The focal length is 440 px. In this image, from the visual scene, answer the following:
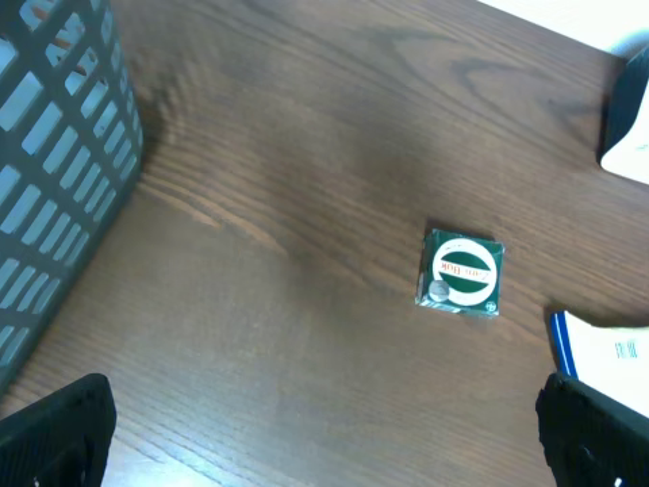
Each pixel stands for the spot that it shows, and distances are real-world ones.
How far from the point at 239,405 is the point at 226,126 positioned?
0.803ft

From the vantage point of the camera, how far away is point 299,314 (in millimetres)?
365

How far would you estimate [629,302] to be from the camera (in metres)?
0.403

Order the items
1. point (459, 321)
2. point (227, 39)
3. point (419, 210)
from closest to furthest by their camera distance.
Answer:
point (459, 321)
point (419, 210)
point (227, 39)

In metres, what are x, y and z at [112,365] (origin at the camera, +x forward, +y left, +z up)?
(0.337, 0.164, -0.095)

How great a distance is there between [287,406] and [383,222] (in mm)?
177

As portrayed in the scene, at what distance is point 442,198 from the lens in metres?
0.411

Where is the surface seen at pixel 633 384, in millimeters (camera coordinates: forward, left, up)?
(381, -270, -123)

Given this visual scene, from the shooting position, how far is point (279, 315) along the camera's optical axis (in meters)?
0.363

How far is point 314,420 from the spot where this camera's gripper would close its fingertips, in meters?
0.269

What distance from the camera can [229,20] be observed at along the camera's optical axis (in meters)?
0.441

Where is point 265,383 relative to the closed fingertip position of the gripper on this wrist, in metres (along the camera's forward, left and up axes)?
(0.252, 0.045, -0.077)

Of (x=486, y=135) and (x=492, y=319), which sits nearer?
(x=492, y=319)

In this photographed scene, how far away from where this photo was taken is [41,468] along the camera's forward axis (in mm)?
76

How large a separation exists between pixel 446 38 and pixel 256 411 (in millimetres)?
414

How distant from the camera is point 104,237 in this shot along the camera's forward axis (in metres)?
0.364

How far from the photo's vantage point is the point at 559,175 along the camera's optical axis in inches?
17.07

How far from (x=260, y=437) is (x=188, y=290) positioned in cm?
12.9

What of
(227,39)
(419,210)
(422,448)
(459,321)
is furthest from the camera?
(227,39)

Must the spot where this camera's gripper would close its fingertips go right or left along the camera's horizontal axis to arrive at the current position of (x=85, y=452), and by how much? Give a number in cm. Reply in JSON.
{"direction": "left", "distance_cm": 4.7}

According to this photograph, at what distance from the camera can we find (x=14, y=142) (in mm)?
192

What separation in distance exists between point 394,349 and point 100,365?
233 millimetres

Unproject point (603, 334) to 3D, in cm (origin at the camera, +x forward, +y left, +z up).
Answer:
(39.1, -25.0, -8.2)

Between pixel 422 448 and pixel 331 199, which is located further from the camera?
pixel 331 199

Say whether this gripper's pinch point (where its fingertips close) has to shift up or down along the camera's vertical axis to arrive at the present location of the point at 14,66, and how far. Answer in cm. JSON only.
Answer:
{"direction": "up", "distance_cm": 10.5}

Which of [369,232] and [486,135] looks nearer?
[369,232]

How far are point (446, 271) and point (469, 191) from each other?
97 mm
